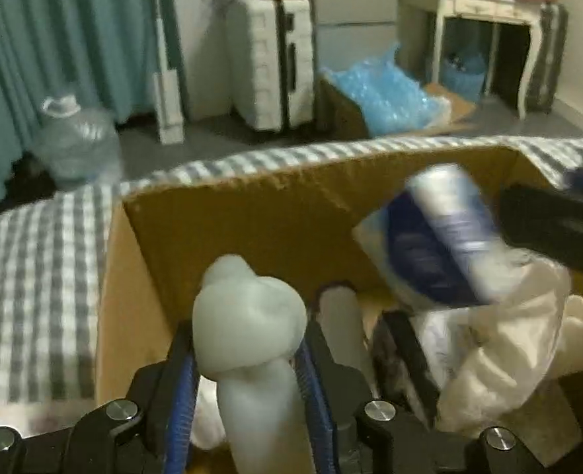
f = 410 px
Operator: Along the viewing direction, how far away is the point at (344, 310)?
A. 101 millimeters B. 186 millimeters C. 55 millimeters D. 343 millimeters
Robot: B.
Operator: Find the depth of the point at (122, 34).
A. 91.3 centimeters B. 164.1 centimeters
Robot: B.
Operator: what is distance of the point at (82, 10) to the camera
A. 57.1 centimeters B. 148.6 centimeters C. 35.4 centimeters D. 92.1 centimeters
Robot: B.
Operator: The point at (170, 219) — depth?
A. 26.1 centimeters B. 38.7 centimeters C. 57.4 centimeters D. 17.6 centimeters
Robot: D.
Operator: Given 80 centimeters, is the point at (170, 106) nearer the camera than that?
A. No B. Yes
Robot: A.
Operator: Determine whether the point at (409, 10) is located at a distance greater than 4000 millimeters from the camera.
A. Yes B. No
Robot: B.
